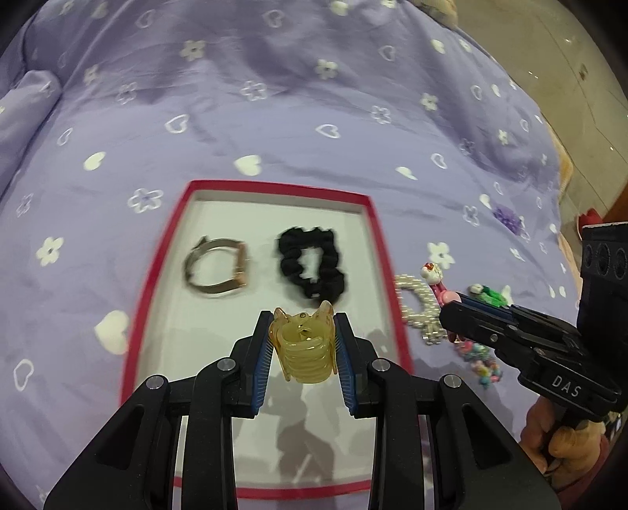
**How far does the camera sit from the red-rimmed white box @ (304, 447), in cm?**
13.7 centimetres

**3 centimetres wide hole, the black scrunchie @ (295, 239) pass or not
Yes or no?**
no

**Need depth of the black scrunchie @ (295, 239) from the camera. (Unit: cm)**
22.7 centimetres

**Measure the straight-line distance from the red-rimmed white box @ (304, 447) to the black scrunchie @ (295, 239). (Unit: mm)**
179 millimetres

